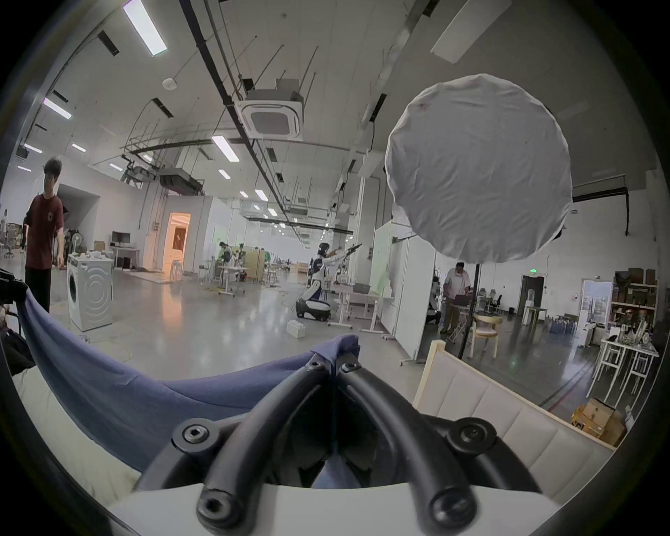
Please report how much more distance separates the camera from the surface at (x=266, y=260) than from the surface at (x=382, y=110). Measure in meters.
3.27 meters
The surface at (x=175, y=244) — depth? Measure in meters.
5.64 meters
Which has the larger depth value, the surface at (x=473, y=386) or the surface at (x=263, y=194)?
the surface at (x=263, y=194)
Along the viewing direction, how far away is the surface at (x=356, y=192)? Measure in meters.
6.82 meters
Give me the direct distance from the surface at (x=175, y=244) to the surface at (x=266, y=260). Measure in meters.
3.59 meters
9 meters: is the surface at (x=311, y=242) farther than that from the camera?
nope
